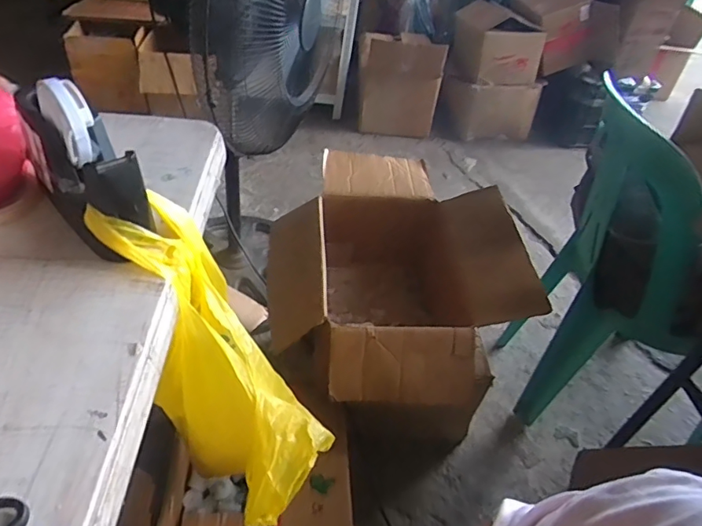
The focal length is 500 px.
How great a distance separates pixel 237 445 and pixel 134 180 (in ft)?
1.114

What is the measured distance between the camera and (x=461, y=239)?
1.021 metres

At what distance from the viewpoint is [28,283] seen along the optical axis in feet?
1.481

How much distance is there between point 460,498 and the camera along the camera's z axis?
108.3 cm

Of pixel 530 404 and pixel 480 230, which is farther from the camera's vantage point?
pixel 530 404

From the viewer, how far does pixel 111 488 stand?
1.134 ft

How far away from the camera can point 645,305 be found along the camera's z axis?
896 millimetres

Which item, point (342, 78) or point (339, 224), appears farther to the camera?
point (342, 78)

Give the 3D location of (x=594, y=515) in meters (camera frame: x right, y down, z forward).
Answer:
(0.121, 0.126, 0.249)

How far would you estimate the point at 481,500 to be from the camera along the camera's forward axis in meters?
1.077

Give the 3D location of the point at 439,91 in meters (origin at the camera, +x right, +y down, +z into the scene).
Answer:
(0.399, -0.773, 2.247)

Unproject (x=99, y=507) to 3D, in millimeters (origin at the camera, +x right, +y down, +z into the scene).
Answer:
(-167, 162, 331)

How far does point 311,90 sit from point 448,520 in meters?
0.985

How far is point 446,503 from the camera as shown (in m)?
1.083

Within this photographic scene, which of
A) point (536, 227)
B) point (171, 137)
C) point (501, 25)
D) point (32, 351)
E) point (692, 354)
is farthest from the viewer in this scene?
point (501, 25)

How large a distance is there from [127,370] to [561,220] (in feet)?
5.500

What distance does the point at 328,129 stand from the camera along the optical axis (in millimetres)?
2417

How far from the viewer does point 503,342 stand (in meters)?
1.425

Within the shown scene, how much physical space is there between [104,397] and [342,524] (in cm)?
58.6

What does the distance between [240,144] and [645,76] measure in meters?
2.074

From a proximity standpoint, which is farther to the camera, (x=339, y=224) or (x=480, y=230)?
(x=339, y=224)

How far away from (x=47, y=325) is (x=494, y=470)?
99.0cm

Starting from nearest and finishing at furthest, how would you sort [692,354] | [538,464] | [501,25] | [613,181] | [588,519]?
[588,519] < [613,181] < [692,354] < [538,464] < [501,25]
